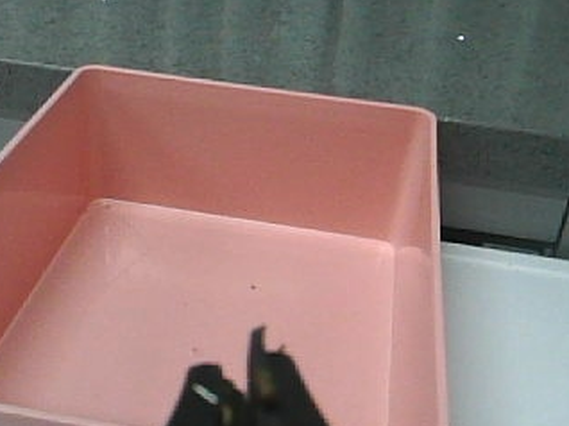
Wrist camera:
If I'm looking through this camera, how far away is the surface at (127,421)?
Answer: That's 17.4 inches.
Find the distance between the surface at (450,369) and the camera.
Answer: Roughly 20.1 inches.
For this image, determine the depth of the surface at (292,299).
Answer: Looks like 21.4 inches.
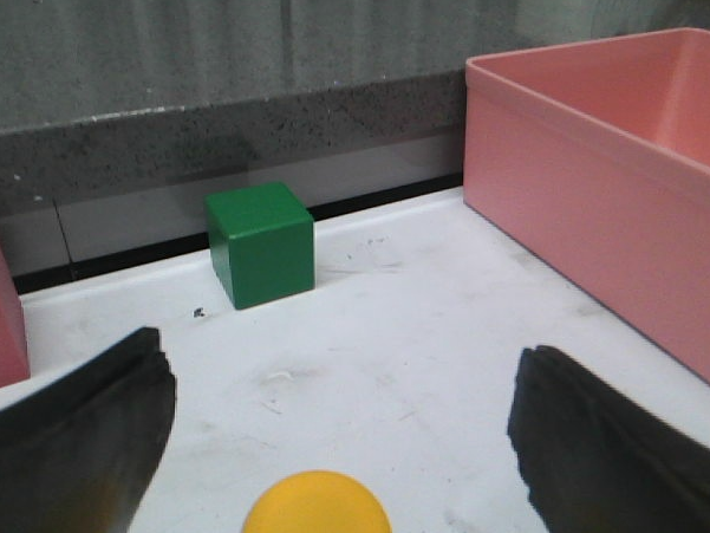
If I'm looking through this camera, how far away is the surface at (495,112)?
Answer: That's 14.1 inches.
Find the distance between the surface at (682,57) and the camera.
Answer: Roughly 18.5 inches.
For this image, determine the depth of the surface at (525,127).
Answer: Looks like 13.3 inches.
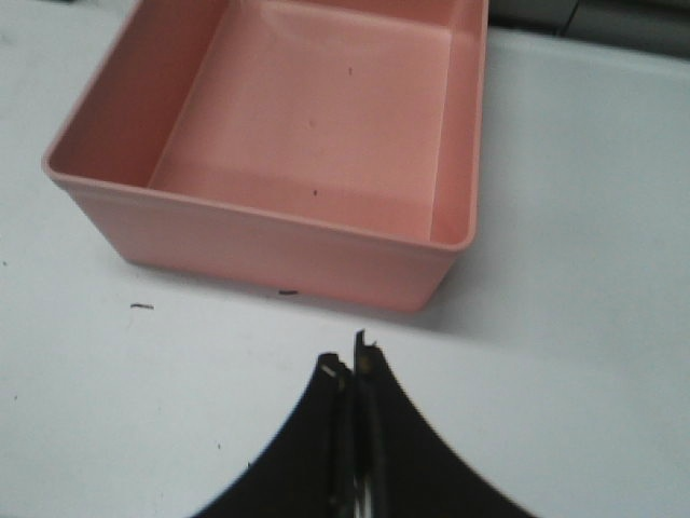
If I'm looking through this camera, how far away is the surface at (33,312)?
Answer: That's 13.7 inches.
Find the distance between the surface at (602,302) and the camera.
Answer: Roughly 14.9 inches.
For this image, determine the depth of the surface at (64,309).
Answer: Looks like 13.8 inches.
